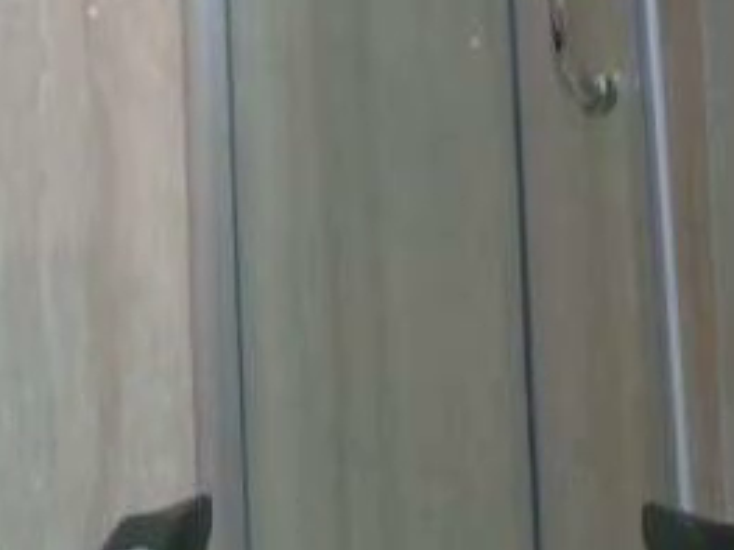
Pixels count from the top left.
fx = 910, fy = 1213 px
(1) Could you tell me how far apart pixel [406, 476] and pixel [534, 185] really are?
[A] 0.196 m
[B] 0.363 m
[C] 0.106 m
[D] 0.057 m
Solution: [A]
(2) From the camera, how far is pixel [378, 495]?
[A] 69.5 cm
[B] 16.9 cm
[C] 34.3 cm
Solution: [A]
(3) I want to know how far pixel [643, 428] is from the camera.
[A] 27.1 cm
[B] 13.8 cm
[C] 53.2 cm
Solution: [C]
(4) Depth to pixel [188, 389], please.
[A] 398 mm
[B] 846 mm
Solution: [B]
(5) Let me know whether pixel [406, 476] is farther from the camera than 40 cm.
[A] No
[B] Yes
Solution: [B]
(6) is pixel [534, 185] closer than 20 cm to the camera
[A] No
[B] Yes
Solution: [A]
